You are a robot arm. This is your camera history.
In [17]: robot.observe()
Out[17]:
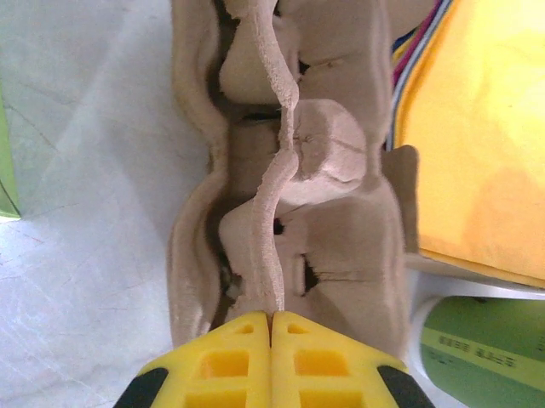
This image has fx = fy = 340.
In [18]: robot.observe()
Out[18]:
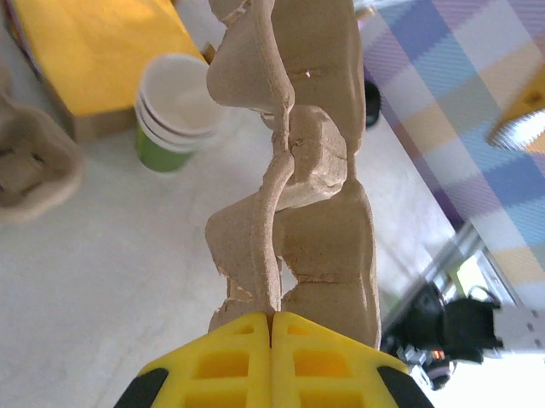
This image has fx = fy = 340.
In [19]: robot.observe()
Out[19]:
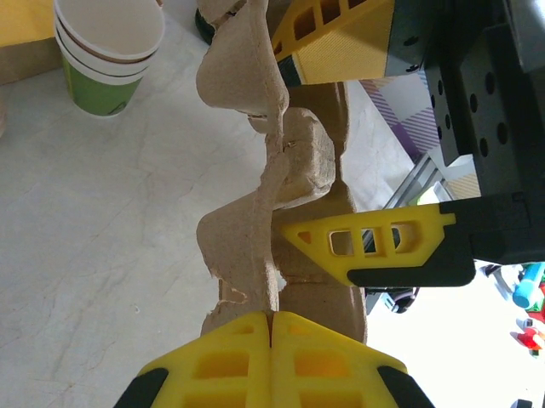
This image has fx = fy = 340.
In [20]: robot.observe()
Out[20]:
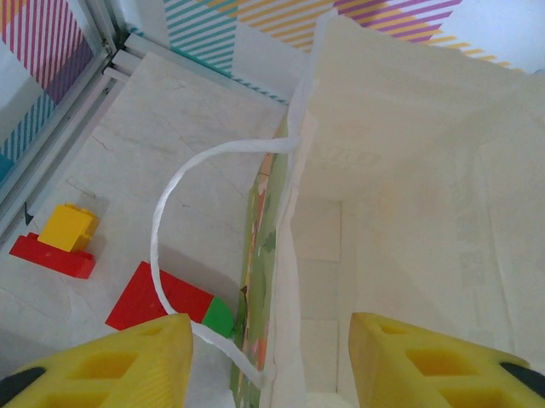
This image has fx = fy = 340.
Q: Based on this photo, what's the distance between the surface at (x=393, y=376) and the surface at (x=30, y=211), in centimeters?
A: 40.4 centimetres
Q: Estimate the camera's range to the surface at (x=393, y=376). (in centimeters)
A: 6.3 centimetres
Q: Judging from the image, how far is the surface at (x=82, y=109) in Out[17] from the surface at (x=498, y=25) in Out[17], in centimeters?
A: 26.5 centimetres
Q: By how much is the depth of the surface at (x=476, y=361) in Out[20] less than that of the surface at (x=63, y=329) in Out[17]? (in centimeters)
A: 9.8 centimetres
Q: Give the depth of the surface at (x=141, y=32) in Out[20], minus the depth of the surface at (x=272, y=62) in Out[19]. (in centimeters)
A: 32.4 centimetres
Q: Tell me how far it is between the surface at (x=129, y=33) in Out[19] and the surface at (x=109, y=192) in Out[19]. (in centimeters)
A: 17.5 centimetres
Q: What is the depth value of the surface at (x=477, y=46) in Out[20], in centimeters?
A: 27.1 centimetres
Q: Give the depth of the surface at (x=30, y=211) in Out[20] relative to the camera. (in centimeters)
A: 35.4 centimetres
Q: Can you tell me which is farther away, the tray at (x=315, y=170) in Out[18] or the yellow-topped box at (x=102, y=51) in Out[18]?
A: the yellow-topped box
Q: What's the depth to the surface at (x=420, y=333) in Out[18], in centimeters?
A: 51.4 centimetres
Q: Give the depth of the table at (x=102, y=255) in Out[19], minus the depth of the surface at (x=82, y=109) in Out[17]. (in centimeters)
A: 19.0 centimetres
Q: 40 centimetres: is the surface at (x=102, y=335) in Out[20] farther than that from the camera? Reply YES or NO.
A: NO
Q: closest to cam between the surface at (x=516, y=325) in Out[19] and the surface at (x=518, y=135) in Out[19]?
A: the surface at (x=518, y=135) in Out[19]
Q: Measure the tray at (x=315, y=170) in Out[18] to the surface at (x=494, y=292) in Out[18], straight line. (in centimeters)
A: 76.8 centimetres
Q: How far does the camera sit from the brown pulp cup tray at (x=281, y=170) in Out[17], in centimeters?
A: 10.3 centimetres
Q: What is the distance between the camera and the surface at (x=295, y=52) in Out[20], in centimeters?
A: 35.5 centimetres
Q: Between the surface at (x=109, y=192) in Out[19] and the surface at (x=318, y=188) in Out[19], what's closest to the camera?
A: the surface at (x=318, y=188) in Out[19]
